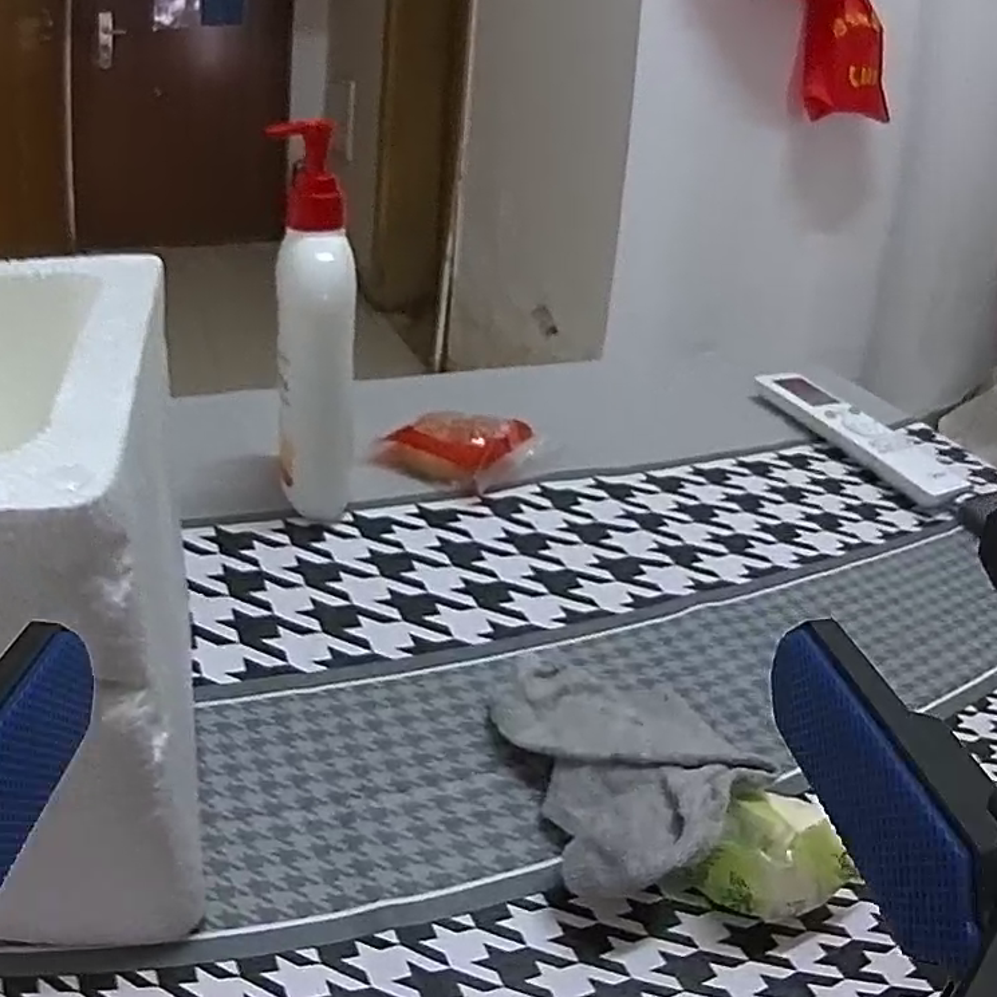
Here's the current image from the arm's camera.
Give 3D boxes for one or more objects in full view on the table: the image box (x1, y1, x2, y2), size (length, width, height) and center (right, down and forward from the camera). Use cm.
- gray cloth: [490, 655, 773, 896]; [10.3, 6.7, 4.6]; [4.3, 9.3, 27.0] cm

